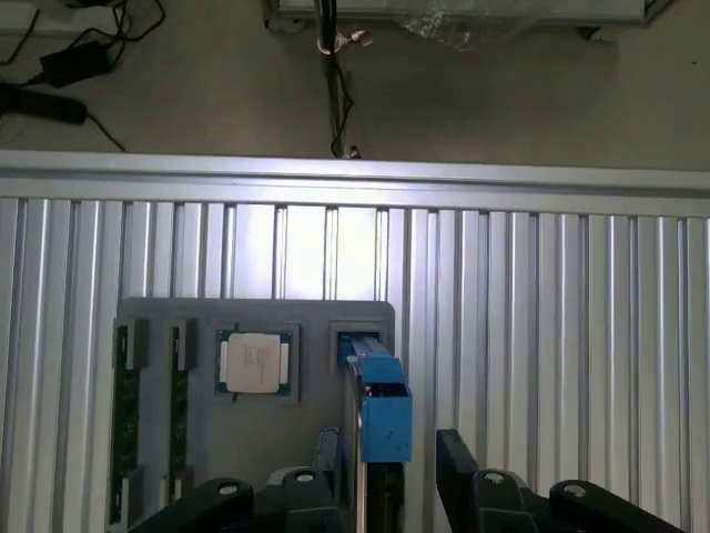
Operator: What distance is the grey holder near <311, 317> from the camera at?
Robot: 32 cm, roughly.
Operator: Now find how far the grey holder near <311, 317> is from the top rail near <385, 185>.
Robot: About 12 cm, straight-line.
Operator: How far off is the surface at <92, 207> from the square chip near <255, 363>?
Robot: ~18 cm
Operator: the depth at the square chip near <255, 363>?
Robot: Its depth is about 31 cm.
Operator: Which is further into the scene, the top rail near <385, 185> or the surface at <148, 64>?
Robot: The surface at <148, 64> is farther.
